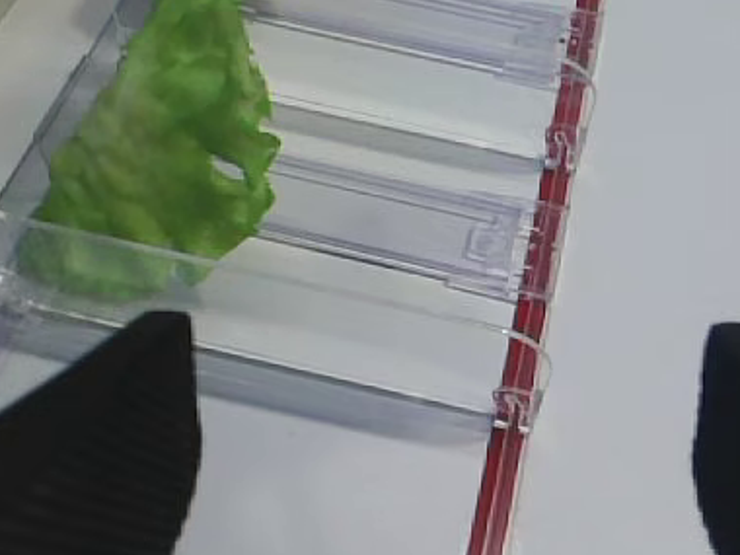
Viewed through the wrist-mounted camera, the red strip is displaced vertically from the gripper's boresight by 12.0 cm down.
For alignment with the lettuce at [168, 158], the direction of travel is left.
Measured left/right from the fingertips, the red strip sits 1.5 cm to the right.
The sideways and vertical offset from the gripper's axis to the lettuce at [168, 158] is 8.5 cm to the left and 3.2 cm down.
